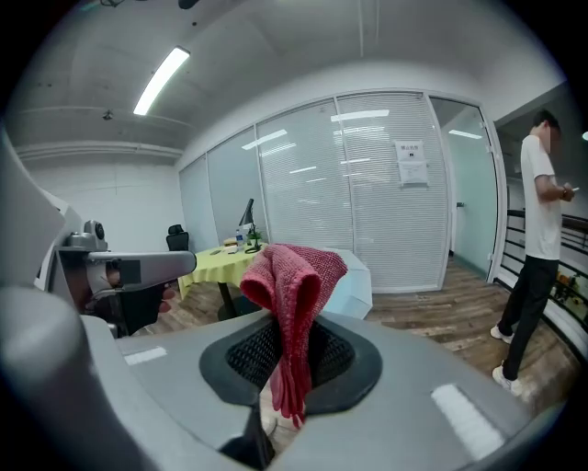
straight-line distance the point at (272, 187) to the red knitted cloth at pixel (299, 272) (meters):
1.88
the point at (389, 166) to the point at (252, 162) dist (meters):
1.78
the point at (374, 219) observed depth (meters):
1.44
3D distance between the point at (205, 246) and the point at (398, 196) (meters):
3.37
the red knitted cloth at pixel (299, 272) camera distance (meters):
0.08
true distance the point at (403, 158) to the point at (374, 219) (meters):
0.77
